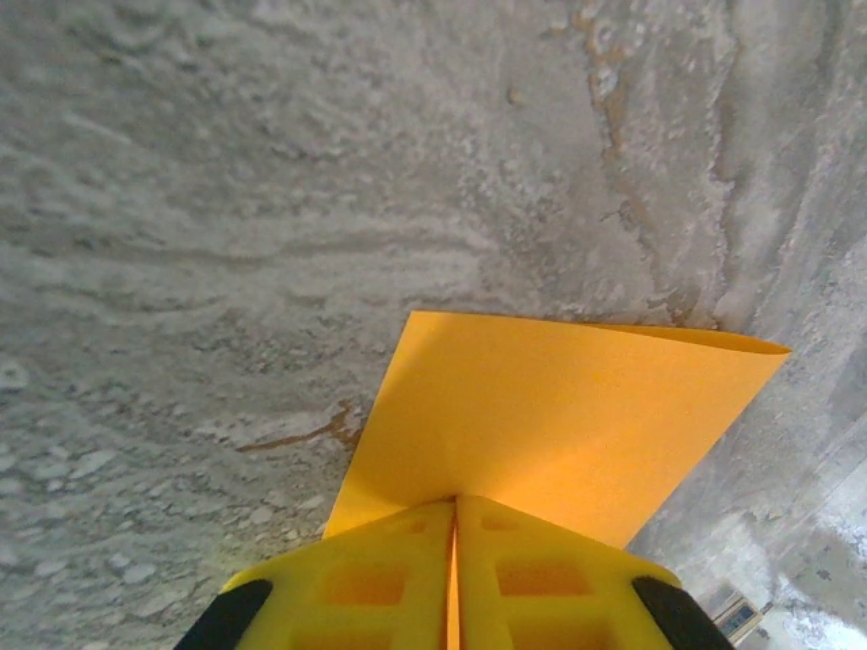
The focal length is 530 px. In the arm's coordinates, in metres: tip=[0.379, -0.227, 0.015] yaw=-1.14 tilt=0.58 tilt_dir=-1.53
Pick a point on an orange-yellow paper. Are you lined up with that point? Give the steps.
Orange-yellow paper: at (566, 423)
Where the gripper would land: (445, 522)
Gap right in the picture ≈ 0.023 m
Gap up in the picture ≈ 0.015 m
Picture right, in the arm's axes = (cos(yaw), sin(yaw)) = (cos(-1.14), sin(-1.14)) = (0.418, -0.909)
Picture up, in the arm's axes = (-sin(yaw), cos(yaw)) = (0.909, 0.418)
Move = gap right × picture right + gap up × picture up = 0.023 × (0.418, -0.909) + 0.015 × (0.909, 0.418) = (0.023, -0.015) m
Goal = tip + move = (0.379, -0.227) + (0.023, -0.015) = (0.402, -0.242) m
Length of the move = √(0.023² + (-0.015)²) = 0.027 m
Lined up (within 0.02 m)? 0.027 ≥ 0.02, so no
